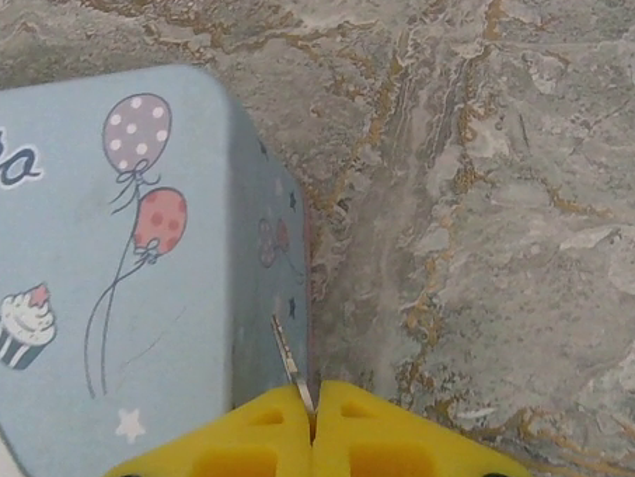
1. Can you tell me which is farther away, pixel (59,25) or pixel (527,138)?
Of pixel (59,25) and pixel (527,138), the more remote from the camera is pixel (59,25).
2. Can you tell me which is farther away, pixel (352,237) or pixel (198,103)?
Of pixel (352,237) and pixel (198,103), the more remote from the camera is pixel (352,237).
3. Can you tell me which is farther away, pixel (205,17) or pixel (171,354)?
Of pixel (205,17) and pixel (171,354), the more remote from the camera is pixel (205,17).
4. distance camera pixel (331,310)
From the viewpoint of this photo, pixel (331,310) is 17.0 cm away.
5. How far is pixel (331,310) away from pixel (352,237)?
As the crow flies, pixel (331,310) to pixel (352,237) is 2.3 cm.
6. How far apart, point to point, are pixel (171,354) and pixel (527,138)?
distance from pixel (171,354) to pixel (527,138) is roughly 12.4 cm
